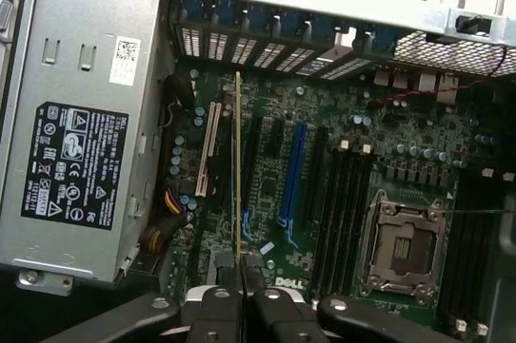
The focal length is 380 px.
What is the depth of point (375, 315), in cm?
9.1
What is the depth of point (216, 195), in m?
0.347
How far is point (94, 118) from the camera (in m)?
0.203
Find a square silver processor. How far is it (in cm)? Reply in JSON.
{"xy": [403, 234], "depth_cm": 34.9}
